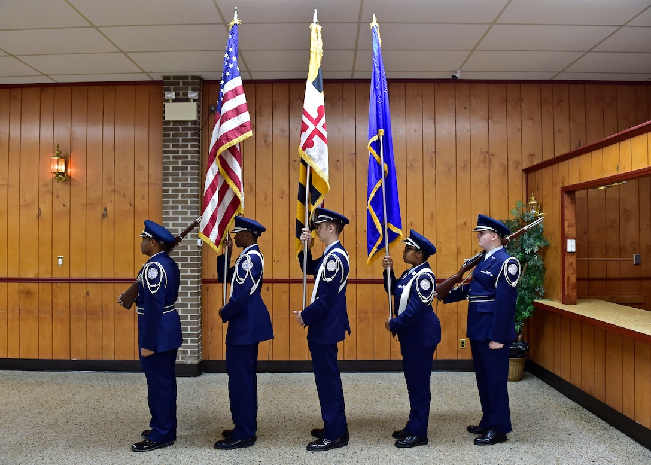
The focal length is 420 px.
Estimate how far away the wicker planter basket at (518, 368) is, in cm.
432.4
